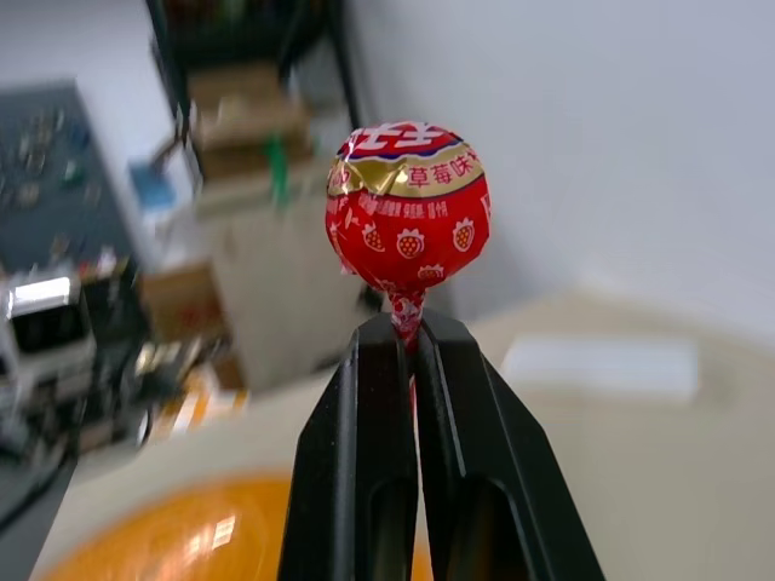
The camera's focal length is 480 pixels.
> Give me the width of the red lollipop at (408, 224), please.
Looks like 3.0 centimetres.
